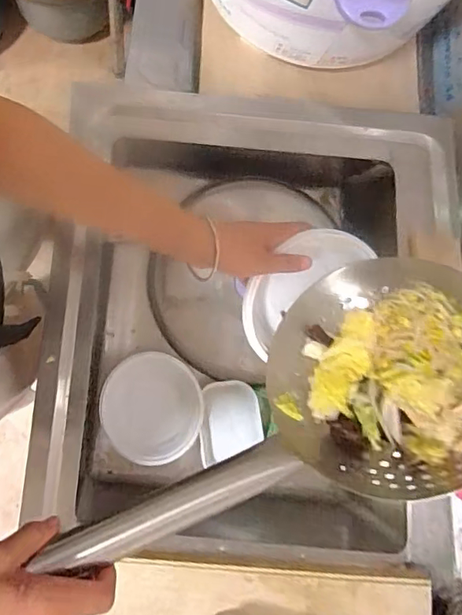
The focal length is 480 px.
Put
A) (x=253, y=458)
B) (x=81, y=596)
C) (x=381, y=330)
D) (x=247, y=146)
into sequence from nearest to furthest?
1. (x=81, y=596)
2. (x=253, y=458)
3. (x=381, y=330)
4. (x=247, y=146)

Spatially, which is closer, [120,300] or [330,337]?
[330,337]

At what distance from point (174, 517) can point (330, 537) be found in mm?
362

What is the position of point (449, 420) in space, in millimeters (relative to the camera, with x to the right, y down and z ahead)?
(169, 76, 471)

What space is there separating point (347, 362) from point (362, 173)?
38.7 centimetres

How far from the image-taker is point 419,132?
0.721 meters

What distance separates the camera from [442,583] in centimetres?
73.9

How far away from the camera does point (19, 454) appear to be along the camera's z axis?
1.410 m

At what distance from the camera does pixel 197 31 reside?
2.553ft

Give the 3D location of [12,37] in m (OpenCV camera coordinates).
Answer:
(-0.663, -0.822, 1.223)

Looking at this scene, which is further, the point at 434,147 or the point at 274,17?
the point at 434,147

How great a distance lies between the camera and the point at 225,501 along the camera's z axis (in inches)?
17.75

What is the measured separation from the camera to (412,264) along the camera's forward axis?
0.518 m

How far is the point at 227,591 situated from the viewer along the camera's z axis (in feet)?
2.184

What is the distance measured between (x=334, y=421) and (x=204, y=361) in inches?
14.41

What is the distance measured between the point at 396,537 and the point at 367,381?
0.309m

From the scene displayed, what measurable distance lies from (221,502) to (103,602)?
11.1cm

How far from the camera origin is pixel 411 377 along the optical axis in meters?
0.483

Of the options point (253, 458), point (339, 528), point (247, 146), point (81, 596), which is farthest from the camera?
point (339, 528)

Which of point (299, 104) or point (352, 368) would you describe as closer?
point (352, 368)

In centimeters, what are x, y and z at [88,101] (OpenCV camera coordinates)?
(-20.8, -30.5, 63.0)

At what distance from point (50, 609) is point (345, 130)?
642mm

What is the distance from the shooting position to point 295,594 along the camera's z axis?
26.73 inches
